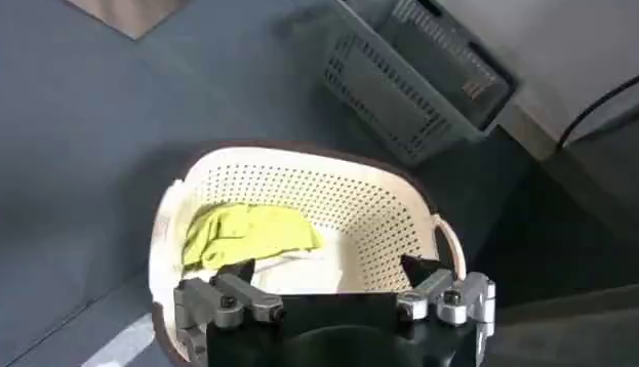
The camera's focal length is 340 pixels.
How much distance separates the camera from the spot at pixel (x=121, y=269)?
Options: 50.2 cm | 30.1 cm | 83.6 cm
50.2 cm

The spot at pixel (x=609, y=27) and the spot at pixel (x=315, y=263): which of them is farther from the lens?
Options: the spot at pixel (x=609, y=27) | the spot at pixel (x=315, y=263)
the spot at pixel (x=609, y=27)

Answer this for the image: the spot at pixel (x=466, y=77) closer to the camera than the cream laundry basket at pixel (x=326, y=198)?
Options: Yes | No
No

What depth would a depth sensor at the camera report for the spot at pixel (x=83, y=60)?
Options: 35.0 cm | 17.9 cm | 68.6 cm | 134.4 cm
68.6 cm

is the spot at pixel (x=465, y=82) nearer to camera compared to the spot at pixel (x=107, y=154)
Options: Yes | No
No

